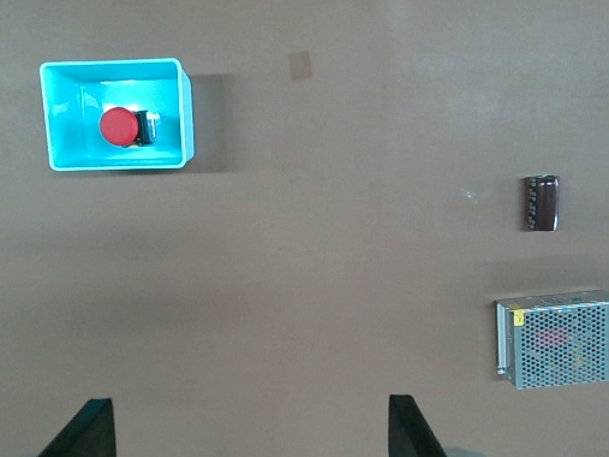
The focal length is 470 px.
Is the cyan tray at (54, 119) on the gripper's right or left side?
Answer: Left, as far as I can tell.
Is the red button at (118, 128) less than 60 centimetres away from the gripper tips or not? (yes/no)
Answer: yes
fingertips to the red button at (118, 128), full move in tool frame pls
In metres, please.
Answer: You'd move 0.157 metres left, 0.139 metres up and 0.317 metres forward.
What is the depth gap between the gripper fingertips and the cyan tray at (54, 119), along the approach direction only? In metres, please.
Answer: Approximately 0.335 metres.
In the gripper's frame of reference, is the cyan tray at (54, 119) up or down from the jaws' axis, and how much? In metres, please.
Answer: The up/down offset of the cyan tray at (54, 119) from the tool axis, in the end effector's frame, is 0.151 metres up.
